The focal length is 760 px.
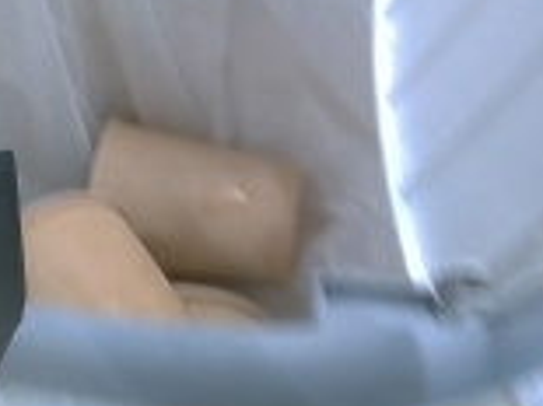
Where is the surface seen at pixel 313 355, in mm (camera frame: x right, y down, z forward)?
(7, 26, 132)

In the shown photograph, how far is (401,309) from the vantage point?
0.465 feet

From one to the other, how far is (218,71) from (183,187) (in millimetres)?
47

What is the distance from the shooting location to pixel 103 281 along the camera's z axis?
0.25m

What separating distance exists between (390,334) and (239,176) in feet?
0.55

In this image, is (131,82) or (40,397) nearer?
(40,397)

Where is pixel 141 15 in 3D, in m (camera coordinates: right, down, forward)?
(-0.048, -0.069, 0.274)

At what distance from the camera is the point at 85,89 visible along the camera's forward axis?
0.29 m

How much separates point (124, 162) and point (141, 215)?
0.074 feet

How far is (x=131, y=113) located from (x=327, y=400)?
204mm

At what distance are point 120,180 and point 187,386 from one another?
0.574 feet

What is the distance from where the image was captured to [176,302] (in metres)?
0.26

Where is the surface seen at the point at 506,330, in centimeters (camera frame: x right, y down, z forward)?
(4.2, 2.3, 14.1)

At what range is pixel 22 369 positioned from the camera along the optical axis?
0.13 m

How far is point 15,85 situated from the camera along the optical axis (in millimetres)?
257

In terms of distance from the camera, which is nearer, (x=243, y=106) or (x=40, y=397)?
(x=40, y=397)

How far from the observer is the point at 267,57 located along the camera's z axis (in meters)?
0.28

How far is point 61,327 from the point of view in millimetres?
128

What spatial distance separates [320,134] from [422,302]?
0.17 meters

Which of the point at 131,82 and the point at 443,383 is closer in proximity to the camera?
the point at 443,383

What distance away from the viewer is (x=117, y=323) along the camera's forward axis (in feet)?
0.43
